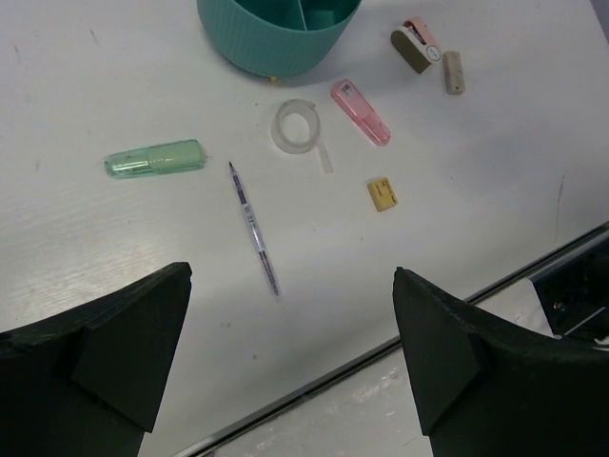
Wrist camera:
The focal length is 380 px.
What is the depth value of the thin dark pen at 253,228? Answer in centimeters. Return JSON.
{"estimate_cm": 36.1}
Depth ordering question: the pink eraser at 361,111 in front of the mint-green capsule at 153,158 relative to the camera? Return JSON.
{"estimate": false}
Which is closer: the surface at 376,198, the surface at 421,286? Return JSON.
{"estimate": "surface at 421,286"}
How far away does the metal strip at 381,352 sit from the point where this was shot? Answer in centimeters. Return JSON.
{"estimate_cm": 38.7}
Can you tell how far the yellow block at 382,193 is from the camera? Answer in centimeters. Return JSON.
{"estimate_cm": 40.3}
